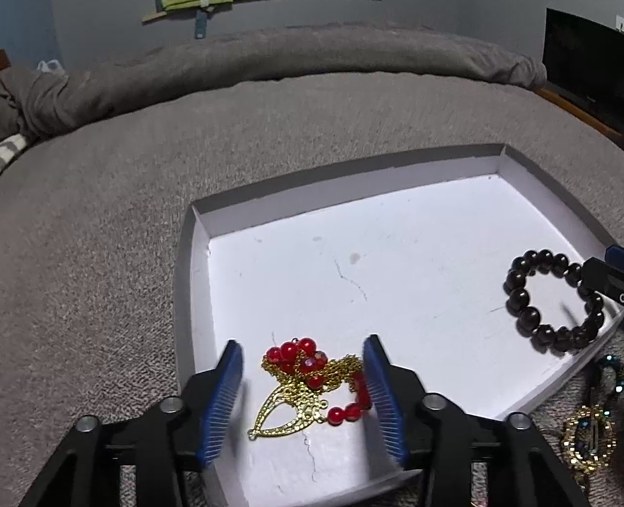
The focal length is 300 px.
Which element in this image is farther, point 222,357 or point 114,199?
point 114,199

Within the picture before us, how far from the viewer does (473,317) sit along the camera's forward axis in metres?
0.153

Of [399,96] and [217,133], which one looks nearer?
[217,133]

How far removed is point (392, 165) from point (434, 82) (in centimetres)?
50.2

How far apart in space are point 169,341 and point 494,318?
189 mm

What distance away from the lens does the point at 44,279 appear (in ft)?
0.626

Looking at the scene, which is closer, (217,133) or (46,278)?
(46,278)

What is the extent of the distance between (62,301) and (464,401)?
27.6 cm

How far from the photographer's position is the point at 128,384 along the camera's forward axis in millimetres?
132

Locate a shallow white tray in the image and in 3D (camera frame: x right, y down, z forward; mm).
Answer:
[402,261], at (58, 5, 186)

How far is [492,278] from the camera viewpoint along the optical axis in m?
0.171

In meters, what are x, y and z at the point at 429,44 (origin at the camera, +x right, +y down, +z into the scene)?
(0.304, -0.544, 0.600)

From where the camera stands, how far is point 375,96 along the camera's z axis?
454 millimetres

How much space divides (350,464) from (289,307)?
0.091 m

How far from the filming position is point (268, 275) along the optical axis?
7.30 inches

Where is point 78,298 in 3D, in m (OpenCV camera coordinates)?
(-0.176, 0.031, 0.176)

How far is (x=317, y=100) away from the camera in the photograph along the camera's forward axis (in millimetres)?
443

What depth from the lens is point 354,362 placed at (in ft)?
0.447
